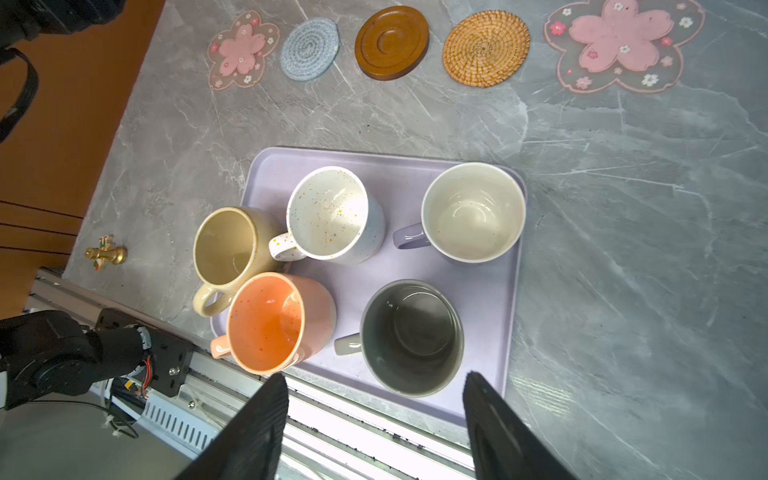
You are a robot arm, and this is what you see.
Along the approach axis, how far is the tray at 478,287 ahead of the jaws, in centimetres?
Approx. 18.3cm.
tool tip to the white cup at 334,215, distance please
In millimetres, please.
The gap is 279mm.
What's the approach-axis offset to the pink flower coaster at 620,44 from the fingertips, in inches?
12.2in more.
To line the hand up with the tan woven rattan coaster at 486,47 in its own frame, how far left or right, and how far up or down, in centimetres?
Move 15.3cm to the right and 13.1cm up.
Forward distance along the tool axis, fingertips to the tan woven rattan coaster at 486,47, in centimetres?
35.7cm in the pointing direction.
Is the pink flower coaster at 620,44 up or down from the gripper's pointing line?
It's up.
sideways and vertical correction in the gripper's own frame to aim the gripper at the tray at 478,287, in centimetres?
It's 12.0cm to the right and 10.1cm down in the gripper's frame.
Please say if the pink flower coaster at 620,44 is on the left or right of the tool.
Should be right.
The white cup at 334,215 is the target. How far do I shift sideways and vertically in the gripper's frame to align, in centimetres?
You'd move 4.9cm to the left and 5.6cm down.
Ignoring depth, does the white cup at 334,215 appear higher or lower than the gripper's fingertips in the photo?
In the photo, the white cup at 334,215 appears higher than the gripper's fingertips.
